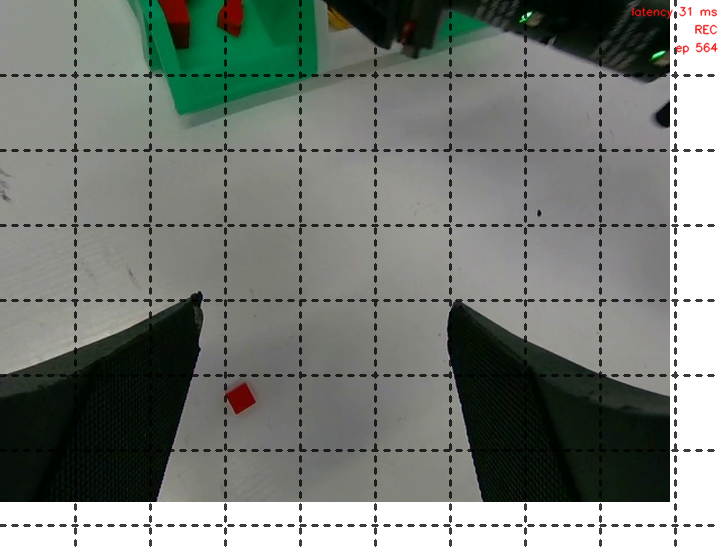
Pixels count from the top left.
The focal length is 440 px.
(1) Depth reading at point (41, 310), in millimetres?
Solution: 290
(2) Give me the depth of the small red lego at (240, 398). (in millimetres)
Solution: 312
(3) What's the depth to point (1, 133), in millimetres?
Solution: 306
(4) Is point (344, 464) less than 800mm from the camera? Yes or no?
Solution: yes
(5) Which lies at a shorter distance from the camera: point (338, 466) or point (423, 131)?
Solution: point (338, 466)
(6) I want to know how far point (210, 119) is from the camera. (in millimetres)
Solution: 357
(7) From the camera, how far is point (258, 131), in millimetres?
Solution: 368
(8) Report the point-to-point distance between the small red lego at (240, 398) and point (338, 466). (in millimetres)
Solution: 92
